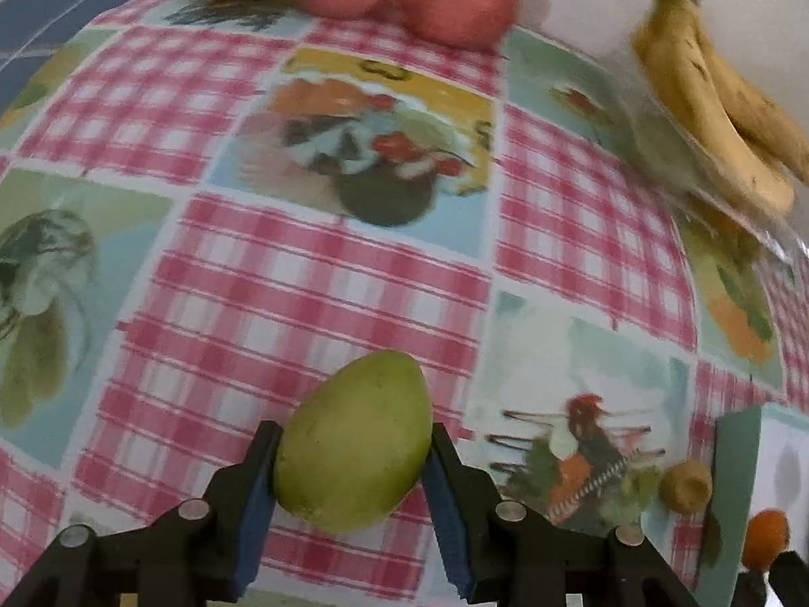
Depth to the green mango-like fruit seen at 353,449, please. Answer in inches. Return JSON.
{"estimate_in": 3.5}
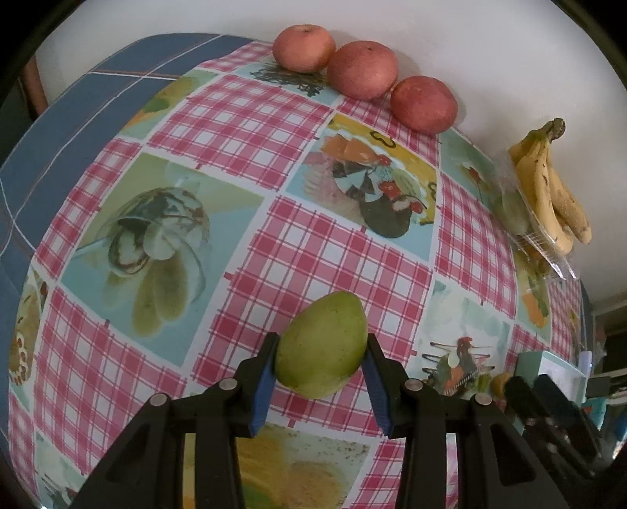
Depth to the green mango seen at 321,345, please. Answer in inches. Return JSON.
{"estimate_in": 3.7}
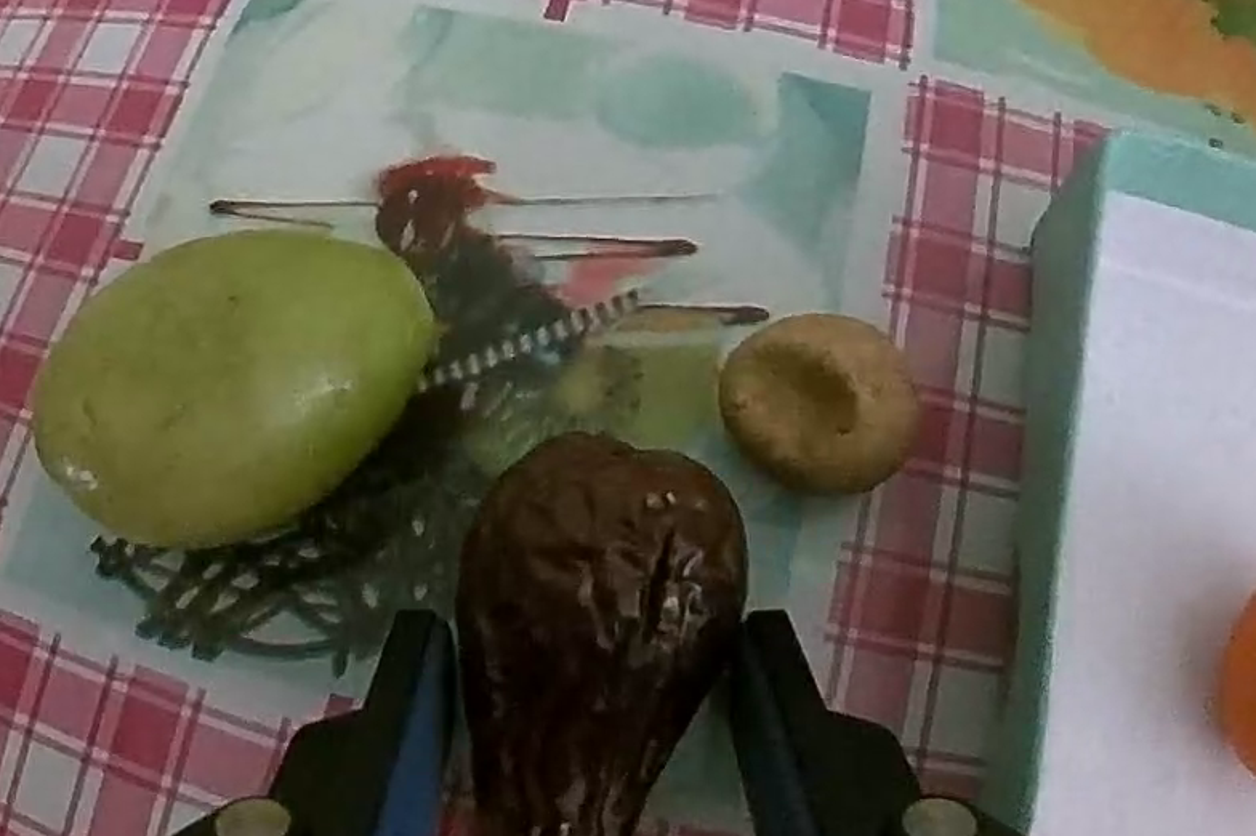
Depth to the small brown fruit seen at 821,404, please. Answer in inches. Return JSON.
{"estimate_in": 4.7}
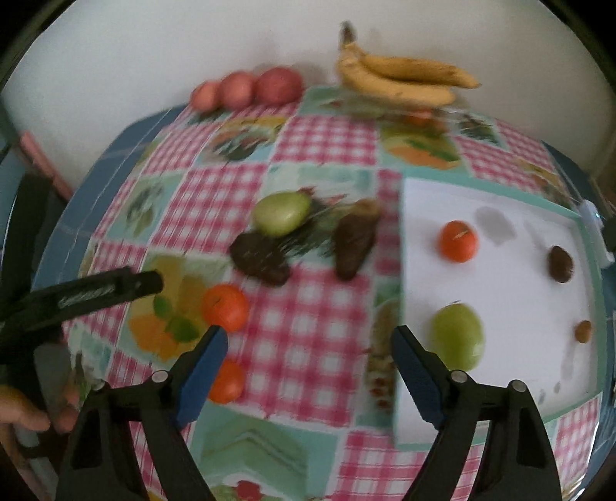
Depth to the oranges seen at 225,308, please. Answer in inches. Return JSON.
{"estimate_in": 6.4}
